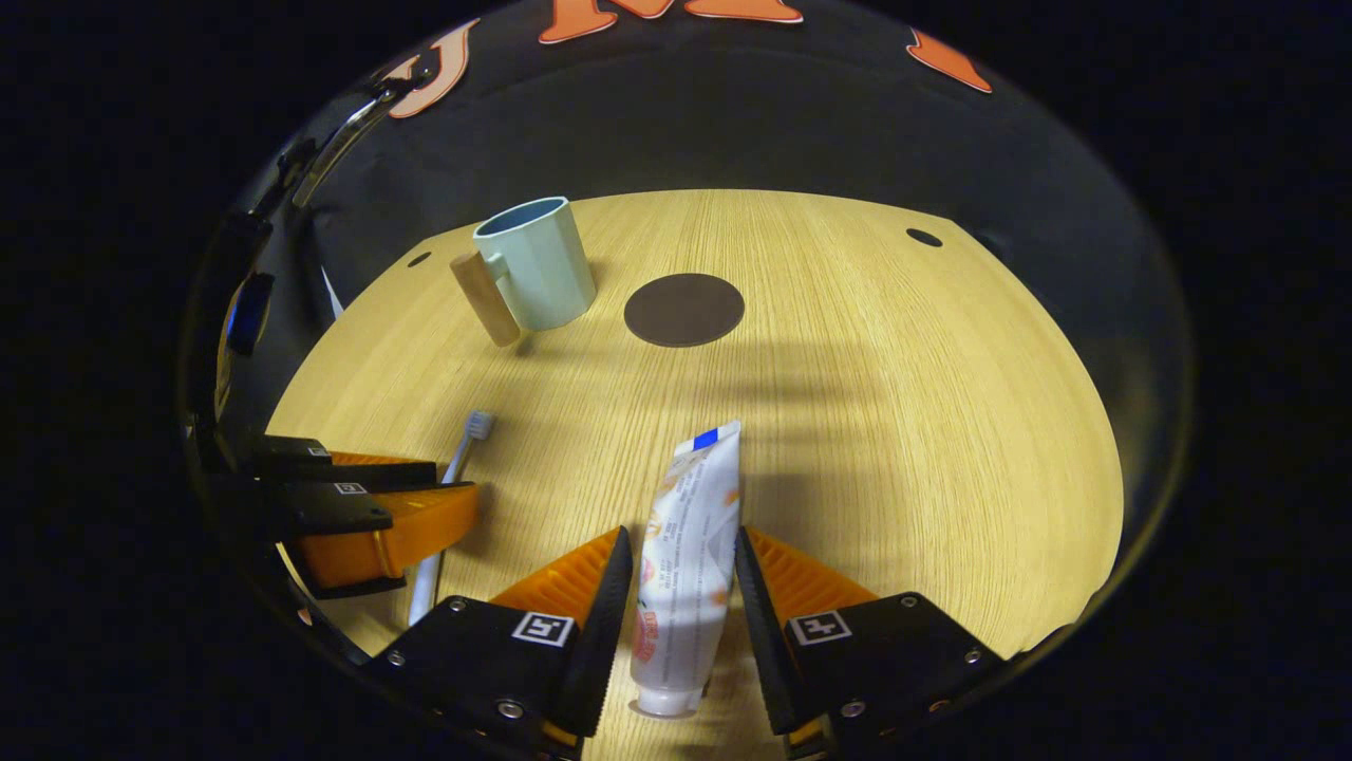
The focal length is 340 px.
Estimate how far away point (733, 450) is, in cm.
15.4
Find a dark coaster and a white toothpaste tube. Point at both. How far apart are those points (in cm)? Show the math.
Dark coaster: pixel (682, 310), depth ≈ 24.6 cm
White toothpaste tube: pixel (697, 505), depth ≈ 13.5 cm
Difference in the image plane ≈ 12.4 cm
Depth difference = 24.6 − 13.5 = 11.1 cm
Distance = √(difference in the image plane² + depth difference²) = √(12.4² + 11.1²) = 16.6 cm
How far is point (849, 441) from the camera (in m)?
0.170
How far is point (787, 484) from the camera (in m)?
0.160
